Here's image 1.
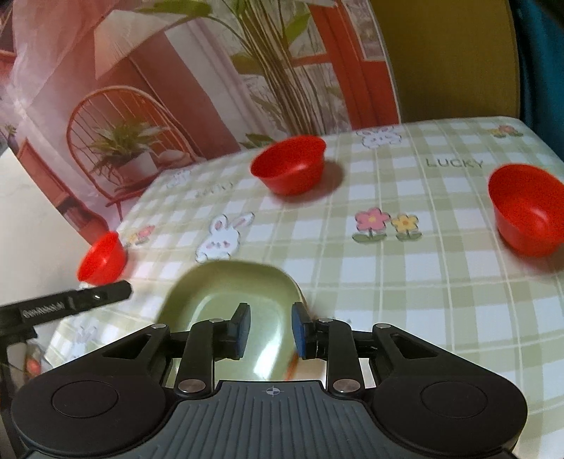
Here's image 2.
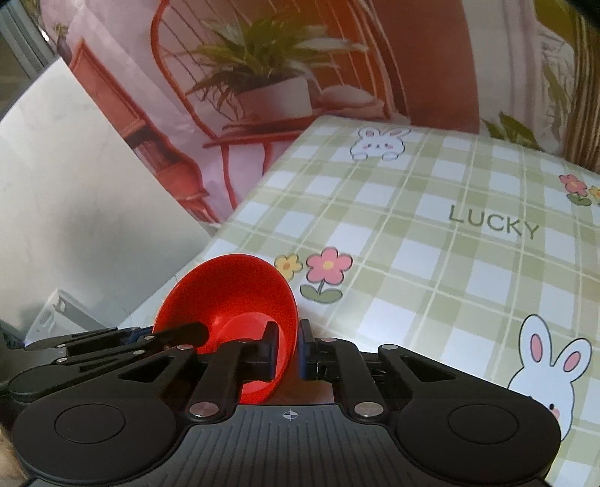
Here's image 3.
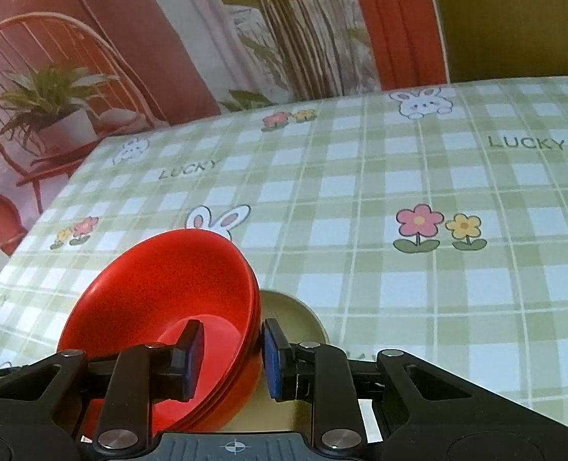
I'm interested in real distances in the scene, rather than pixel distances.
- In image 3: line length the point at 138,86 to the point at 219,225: 40.7 cm
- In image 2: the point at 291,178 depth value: 36.6 cm
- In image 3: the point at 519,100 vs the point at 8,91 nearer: the point at 519,100
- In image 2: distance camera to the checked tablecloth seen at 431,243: 22.9 cm
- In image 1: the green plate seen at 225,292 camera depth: 29.0 cm
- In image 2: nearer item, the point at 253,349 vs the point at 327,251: the point at 253,349
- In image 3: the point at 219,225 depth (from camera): 39.9 cm
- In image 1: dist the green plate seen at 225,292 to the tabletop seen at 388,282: 17.3 cm
